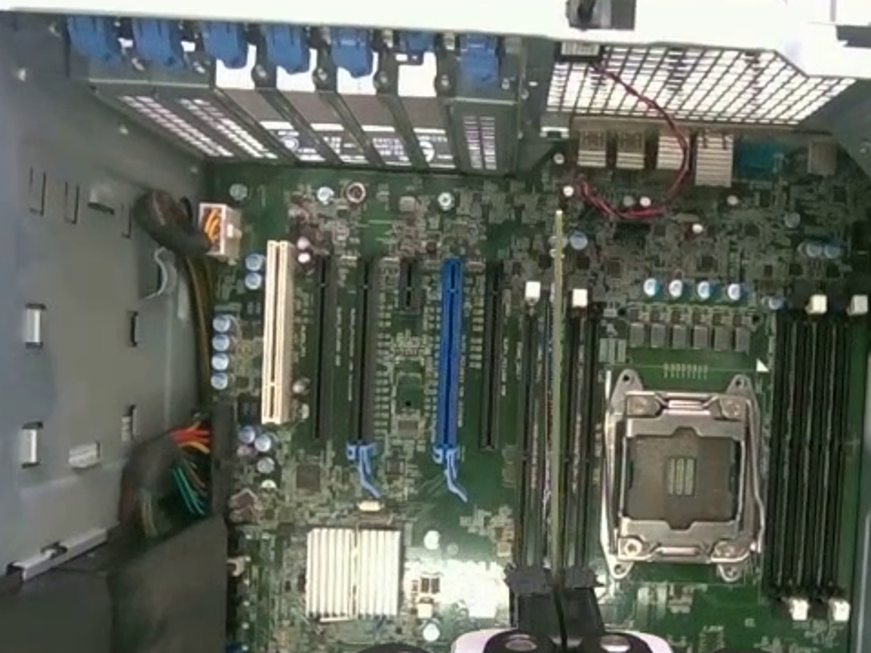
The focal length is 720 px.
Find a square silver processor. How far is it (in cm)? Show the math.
Pixel: (682, 482)
Edge pixels: (681, 560), (684, 391)
Apparent size = sqrt((684 - 681)^2 + (560 - 391)^2) = 169 px
Actual size ≈ 8.3 cm
Distance from the camera = focal length * actual size / apparent size = 720 * 8.3 / 169 = 35.4 cm
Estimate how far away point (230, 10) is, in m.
0.195
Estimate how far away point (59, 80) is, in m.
0.231
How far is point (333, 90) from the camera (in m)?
0.243
